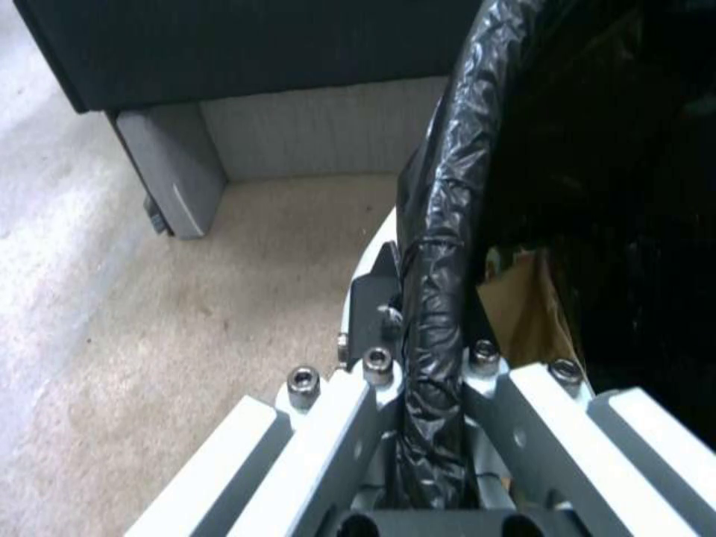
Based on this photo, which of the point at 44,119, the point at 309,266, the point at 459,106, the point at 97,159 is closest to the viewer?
the point at 459,106

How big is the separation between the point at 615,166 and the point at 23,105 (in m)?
1.380

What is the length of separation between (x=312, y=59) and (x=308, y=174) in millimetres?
260

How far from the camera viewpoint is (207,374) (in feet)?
1.551

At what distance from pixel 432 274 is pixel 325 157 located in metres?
0.575

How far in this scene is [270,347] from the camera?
485mm

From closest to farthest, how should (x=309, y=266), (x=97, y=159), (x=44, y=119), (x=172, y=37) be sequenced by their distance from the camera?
(x=172, y=37)
(x=309, y=266)
(x=97, y=159)
(x=44, y=119)

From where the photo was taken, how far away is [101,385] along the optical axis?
0.481 m

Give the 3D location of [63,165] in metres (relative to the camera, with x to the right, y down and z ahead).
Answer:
(-0.654, -0.179, 0.803)

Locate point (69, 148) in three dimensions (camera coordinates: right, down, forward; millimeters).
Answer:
(-670, -216, 842)

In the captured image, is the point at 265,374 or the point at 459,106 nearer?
the point at 459,106

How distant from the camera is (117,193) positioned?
717 millimetres

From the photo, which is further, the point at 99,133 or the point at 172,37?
the point at 99,133

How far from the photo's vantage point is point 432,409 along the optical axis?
0.084 metres

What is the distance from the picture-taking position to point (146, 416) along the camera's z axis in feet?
1.473

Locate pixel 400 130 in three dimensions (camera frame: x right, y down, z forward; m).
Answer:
(0.070, -0.170, 0.585)

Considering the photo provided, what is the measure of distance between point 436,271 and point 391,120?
1.716 feet

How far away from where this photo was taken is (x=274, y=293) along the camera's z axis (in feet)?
1.753

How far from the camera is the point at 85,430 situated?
0.448 metres

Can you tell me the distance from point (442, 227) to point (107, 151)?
950mm

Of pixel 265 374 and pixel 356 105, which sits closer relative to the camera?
pixel 265 374

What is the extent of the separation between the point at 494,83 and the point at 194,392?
0.467 metres

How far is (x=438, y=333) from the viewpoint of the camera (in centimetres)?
8.4
